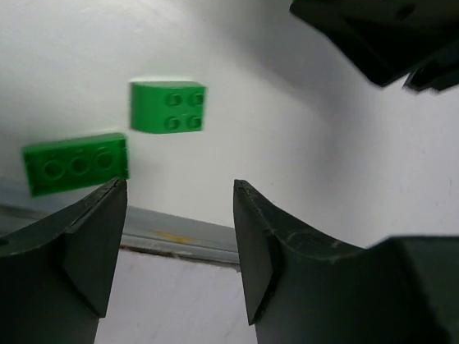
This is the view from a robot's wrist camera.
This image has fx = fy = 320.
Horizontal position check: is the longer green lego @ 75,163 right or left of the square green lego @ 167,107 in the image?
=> left
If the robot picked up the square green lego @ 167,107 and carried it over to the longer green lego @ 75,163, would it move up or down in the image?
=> down
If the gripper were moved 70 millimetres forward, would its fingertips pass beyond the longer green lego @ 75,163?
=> Yes
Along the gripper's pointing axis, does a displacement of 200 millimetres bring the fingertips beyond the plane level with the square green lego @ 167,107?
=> Yes
